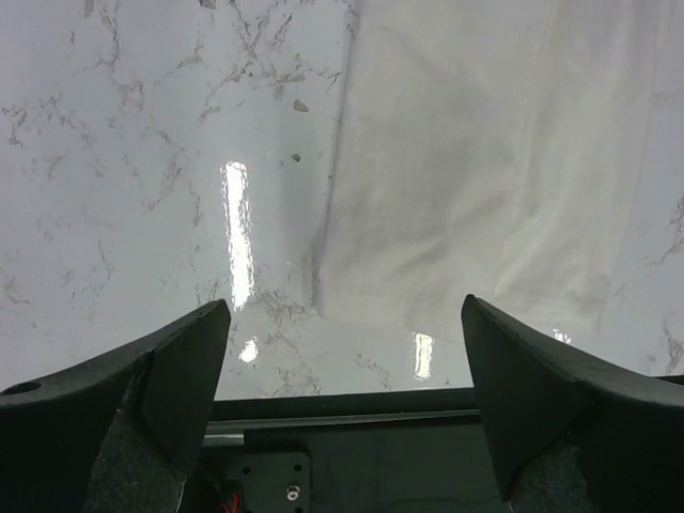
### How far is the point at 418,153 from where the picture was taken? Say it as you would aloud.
Two hundred ninety-seven millimetres.

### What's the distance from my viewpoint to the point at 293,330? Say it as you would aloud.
Three hundred seventeen millimetres.

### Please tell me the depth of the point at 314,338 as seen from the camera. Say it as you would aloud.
Three hundred twenty millimetres.

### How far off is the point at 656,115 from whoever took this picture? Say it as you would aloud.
Three hundred six millimetres.

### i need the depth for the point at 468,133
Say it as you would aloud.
Two hundred ninety-seven millimetres.

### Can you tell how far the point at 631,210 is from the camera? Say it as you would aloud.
Three hundred twenty millimetres.

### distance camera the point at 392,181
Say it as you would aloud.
Two hundred ninety-nine millimetres.

